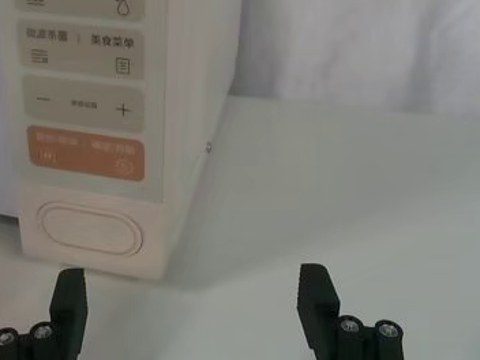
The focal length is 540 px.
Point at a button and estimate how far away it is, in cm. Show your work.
Position in the image: (89, 231)
Edge pixels: (38, 219), (142, 239)
Size in pixels = sqrt((142 - 38)^2 + (239 - 219)^2) = 106 px
Actual size ≈ 5.7 cm
Distance from the camera = focal length * actual size / size in pixels = 540 * 5.7 / 106 = 29.0 cm
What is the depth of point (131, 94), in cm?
23.7
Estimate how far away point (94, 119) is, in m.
0.25
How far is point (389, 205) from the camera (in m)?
0.37
